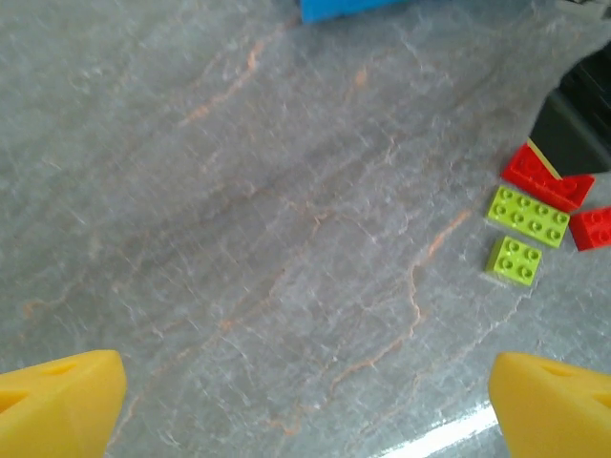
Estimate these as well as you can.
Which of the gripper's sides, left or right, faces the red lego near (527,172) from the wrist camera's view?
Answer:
Right.
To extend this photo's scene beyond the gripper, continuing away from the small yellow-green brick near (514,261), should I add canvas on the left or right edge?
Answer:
Left.
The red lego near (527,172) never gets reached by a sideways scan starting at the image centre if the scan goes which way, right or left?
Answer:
Left.
